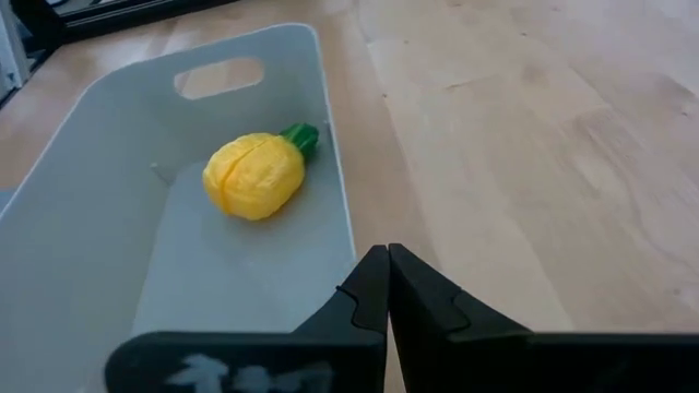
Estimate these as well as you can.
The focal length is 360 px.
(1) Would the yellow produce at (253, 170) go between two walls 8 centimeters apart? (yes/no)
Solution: yes
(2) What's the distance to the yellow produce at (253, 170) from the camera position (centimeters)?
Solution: ~20 centimeters
